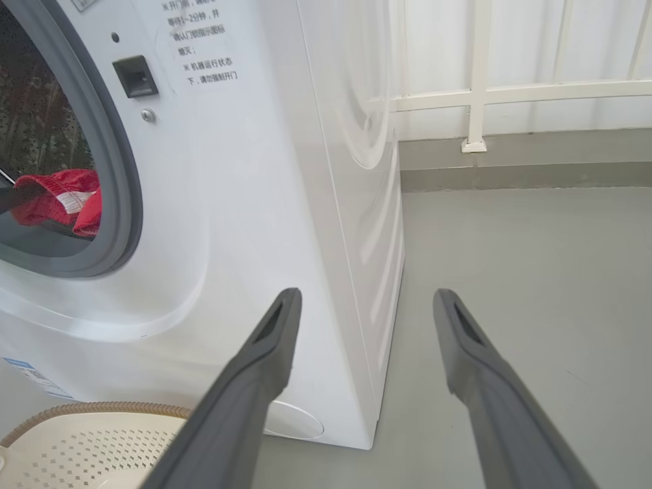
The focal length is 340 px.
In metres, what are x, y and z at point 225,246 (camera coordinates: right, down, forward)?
(-0.068, 0.001, 0.231)

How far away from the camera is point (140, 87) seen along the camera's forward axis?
199 mm

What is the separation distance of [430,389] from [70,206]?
1.603ft

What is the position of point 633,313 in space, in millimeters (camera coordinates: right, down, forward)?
(491, 111, 477)

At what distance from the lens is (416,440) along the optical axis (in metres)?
0.408

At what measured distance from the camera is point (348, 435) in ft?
1.184

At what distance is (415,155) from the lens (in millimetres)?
927

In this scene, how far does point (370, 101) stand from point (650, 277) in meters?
0.596

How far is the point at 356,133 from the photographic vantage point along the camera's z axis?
0.926ft

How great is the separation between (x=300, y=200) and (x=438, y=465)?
0.374 m

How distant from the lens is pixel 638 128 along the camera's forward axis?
33.44 inches

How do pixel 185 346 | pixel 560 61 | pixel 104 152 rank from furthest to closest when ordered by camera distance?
pixel 560 61, pixel 185 346, pixel 104 152

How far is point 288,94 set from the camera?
0.548 feet

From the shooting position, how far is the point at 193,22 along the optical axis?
15.1cm

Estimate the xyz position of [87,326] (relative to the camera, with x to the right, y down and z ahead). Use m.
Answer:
(-0.265, 0.091, 0.383)

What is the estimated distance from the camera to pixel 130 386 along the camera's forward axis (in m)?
0.431

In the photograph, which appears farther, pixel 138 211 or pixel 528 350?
pixel 528 350

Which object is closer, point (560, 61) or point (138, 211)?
point (138, 211)

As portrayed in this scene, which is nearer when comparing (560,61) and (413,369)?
(413,369)

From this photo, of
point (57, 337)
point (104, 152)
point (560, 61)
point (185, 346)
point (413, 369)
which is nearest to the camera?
point (104, 152)

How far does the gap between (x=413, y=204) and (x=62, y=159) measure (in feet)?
2.368

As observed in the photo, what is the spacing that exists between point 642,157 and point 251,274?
3.325ft

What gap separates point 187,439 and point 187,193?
20.5 cm
